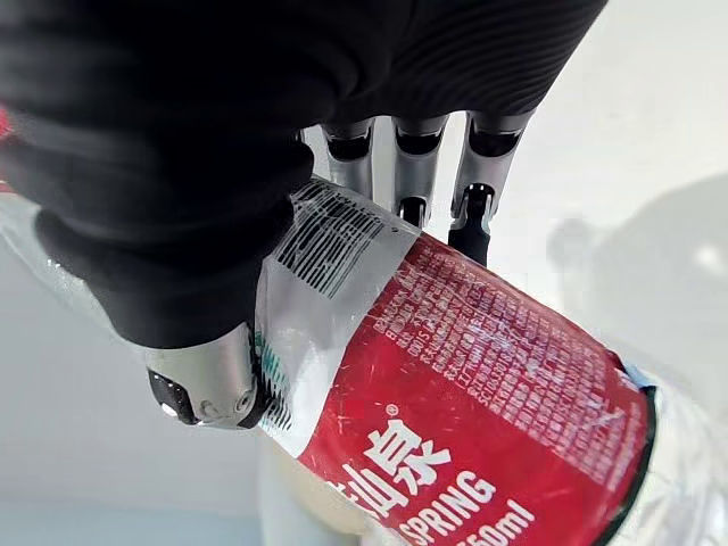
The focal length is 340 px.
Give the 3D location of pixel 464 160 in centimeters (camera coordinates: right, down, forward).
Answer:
(4.2, -4.8, 13.2)

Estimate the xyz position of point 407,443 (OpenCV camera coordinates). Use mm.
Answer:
(12, 35, 77)

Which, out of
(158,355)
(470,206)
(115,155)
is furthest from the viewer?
(470,206)

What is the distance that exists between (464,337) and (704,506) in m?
0.055

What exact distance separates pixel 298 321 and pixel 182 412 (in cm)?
3.2

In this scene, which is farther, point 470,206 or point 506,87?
point 470,206

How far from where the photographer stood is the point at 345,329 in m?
0.080

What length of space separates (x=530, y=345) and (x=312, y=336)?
0.168ft

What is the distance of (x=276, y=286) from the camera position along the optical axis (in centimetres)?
8.3

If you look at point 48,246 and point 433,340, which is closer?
point 48,246

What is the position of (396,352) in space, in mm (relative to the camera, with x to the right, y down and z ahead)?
(10, 16, 81)

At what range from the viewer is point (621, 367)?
0.277ft

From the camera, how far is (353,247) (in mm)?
82

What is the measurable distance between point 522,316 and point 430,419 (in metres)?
0.033

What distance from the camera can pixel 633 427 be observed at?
0.077 m

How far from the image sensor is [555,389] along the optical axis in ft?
0.263

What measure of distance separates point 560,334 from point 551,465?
0.030 meters

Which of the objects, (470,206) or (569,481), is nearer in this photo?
(569,481)

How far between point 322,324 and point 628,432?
73 millimetres

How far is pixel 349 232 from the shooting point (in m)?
0.083

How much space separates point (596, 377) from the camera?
8.1 cm

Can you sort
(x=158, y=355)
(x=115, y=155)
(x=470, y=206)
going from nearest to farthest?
1. (x=115, y=155)
2. (x=158, y=355)
3. (x=470, y=206)

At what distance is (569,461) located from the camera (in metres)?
0.074
